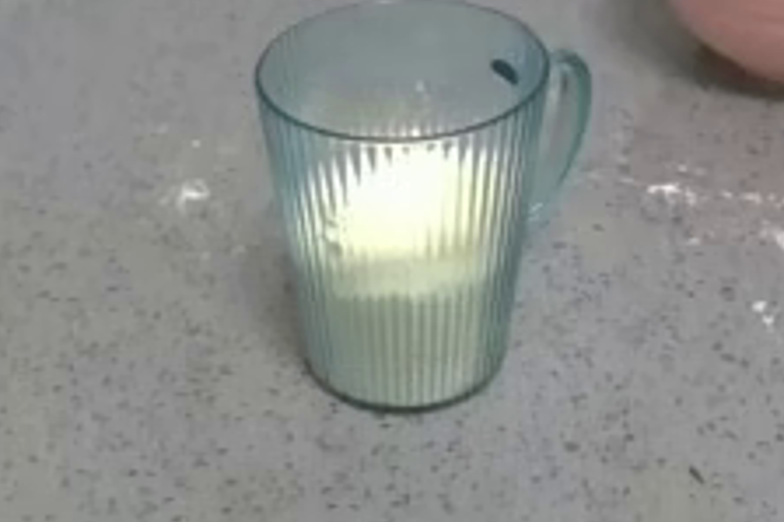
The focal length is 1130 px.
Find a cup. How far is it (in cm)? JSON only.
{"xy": [400, 197], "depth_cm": 30.9}
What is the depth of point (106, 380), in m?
0.40
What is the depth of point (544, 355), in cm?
38.8
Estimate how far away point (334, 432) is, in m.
0.37
